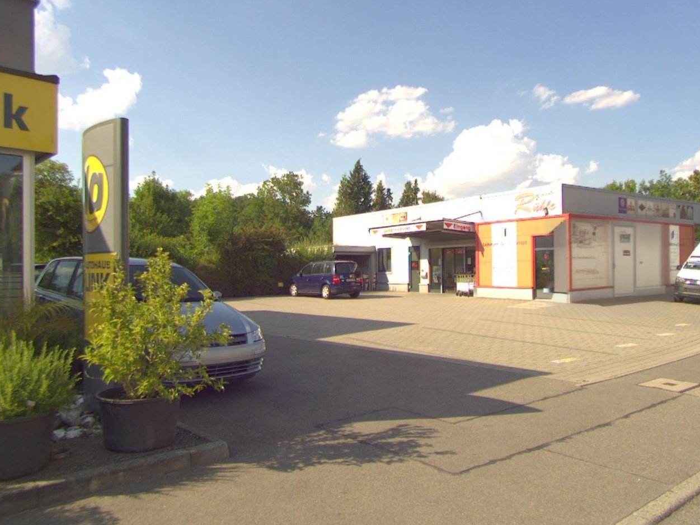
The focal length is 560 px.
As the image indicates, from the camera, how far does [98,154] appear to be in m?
4.91

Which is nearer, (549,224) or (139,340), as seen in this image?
(139,340)

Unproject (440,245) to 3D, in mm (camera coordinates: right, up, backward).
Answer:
(4626, 823, -28607)

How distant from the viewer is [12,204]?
6243 mm

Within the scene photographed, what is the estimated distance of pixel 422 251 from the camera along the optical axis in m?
30.0

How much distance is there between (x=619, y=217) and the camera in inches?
893

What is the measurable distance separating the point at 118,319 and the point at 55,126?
3543 millimetres

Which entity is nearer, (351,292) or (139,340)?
(139,340)

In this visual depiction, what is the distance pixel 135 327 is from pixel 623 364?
7278 millimetres

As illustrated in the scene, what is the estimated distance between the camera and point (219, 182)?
2657 cm

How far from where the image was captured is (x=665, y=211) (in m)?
27.8

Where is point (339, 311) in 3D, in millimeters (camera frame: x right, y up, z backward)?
(-344, -1500, -17574)

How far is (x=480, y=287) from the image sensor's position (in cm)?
2432

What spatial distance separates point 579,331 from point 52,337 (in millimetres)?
10579

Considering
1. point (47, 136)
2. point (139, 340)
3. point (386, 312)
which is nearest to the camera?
point (139, 340)

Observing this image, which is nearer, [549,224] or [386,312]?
[386,312]

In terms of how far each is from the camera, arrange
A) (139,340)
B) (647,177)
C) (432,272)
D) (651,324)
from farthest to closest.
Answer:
1. (647,177)
2. (432,272)
3. (651,324)
4. (139,340)

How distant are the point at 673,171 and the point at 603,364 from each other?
64354 mm

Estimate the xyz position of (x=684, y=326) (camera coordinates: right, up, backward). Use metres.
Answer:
(7.91, -1.45, -13.46)

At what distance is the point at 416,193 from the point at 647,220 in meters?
36.8

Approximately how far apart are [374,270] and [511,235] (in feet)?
37.5

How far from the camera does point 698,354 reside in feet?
31.0

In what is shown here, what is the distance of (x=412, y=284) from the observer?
3070 centimetres
